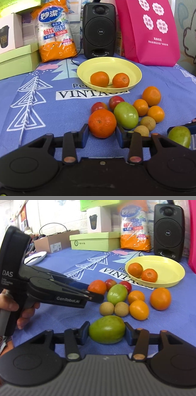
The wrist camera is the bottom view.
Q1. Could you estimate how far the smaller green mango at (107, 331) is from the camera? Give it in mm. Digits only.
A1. 115

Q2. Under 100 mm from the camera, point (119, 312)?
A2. no

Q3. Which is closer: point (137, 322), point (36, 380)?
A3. point (36, 380)

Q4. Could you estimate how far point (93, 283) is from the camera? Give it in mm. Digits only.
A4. 228

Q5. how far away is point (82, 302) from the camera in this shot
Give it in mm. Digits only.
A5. 163

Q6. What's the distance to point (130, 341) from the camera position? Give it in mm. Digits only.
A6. 95

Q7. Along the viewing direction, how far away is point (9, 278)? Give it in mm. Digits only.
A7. 112

